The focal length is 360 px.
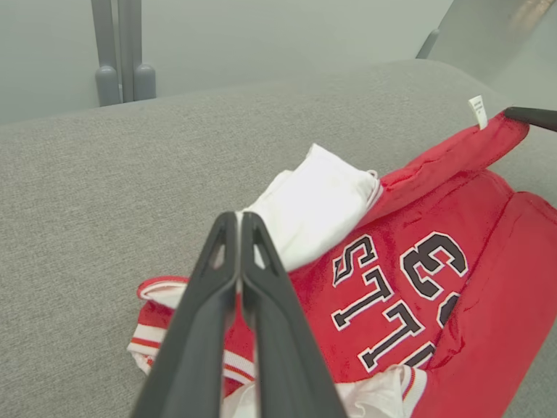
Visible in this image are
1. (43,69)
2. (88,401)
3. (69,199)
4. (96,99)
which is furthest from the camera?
(96,99)

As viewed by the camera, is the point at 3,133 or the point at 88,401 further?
the point at 3,133

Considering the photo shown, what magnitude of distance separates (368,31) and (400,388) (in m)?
0.950

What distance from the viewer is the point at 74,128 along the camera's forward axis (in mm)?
337

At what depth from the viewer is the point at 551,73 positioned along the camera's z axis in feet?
7.363

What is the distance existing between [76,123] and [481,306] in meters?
0.415

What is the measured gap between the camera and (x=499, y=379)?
0.284 m

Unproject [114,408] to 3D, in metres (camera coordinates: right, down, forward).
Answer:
(-0.095, 0.118, 0.196)

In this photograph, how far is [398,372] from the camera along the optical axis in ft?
0.774

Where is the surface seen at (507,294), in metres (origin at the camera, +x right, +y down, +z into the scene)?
(0.194, 0.073, 0.330)

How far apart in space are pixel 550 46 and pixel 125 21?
2.929 metres

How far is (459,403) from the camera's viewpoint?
0.261m

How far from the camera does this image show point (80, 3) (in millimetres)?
512

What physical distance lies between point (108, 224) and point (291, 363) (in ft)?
0.797

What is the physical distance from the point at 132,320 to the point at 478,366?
25.3cm

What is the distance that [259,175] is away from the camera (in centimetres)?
34.3

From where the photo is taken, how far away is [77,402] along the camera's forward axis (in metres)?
0.191

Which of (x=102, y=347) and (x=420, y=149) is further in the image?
(x=420, y=149)

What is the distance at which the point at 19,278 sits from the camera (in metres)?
0.221

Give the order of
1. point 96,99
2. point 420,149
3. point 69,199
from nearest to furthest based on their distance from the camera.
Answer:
point 69,199 < point 420,149 < point 96,99

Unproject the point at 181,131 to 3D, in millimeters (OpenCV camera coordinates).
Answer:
(-102, -82, 365)

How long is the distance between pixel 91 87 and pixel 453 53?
6.697 ft

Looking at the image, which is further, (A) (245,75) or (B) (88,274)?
(A) (245,75)
